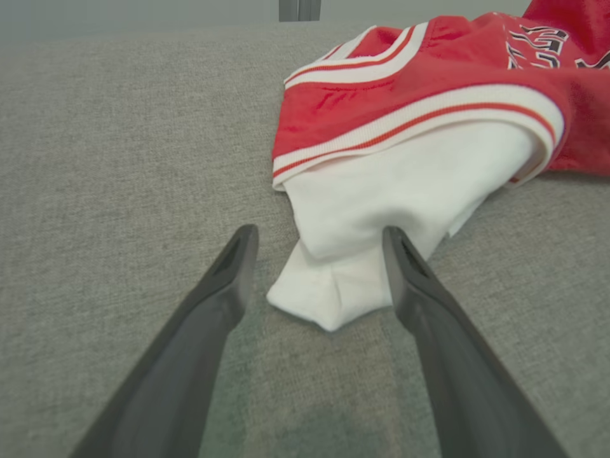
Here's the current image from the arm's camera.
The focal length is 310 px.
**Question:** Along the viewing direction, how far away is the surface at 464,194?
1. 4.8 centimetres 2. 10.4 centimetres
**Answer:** 2

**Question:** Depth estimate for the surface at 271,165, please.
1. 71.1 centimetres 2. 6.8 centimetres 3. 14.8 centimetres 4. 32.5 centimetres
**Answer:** 3

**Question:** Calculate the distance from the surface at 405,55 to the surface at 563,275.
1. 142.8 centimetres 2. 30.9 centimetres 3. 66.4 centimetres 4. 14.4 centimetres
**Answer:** 4

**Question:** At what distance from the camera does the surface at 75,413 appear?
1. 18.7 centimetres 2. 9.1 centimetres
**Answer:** 2

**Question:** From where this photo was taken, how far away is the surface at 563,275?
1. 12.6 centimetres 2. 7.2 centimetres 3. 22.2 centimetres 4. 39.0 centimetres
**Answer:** 1

